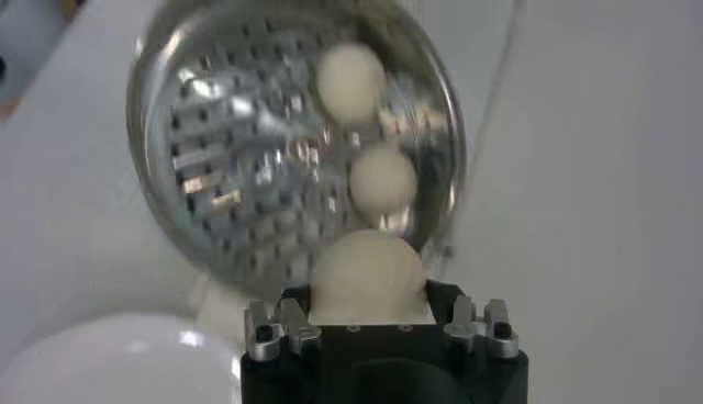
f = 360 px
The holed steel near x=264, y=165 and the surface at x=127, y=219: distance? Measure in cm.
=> 19.5 cm.
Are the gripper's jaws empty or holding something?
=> Holding something pale and rounded.
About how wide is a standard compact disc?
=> A standard compact disc is about 12 centimetres across.
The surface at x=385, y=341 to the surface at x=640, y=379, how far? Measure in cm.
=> 36.8 cm.
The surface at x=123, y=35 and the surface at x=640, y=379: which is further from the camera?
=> The surface at x=123, y=35.
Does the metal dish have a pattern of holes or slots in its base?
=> Yes, it does.
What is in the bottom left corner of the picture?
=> It is a shiny white rounded object that looks like a plate or bowl.
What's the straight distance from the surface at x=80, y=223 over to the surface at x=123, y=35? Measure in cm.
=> 22.9 cm.
